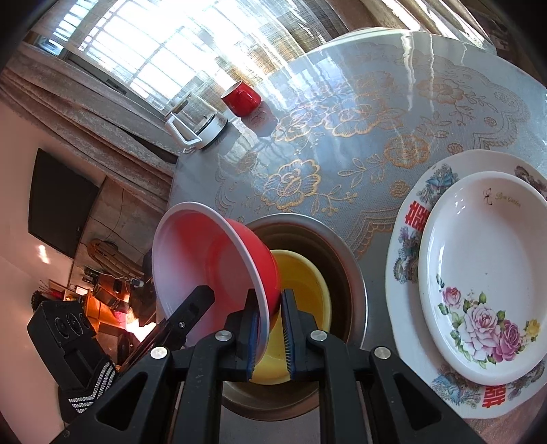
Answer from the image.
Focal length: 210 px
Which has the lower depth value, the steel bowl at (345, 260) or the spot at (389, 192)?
the steel bowl at (345, 260)
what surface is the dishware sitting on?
table with a shiny grey floral-patterned cover
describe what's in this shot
A black gripper is at a red bowl with a pale inside, over a table with other bowls, plates, a red mug and a glass-and-white kettle near a window.
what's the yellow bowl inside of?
a larger metal bowl
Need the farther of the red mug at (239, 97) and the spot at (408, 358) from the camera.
the red mug at (239, 97)
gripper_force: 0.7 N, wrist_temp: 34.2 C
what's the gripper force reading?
Gripper force reads 0.7 N.
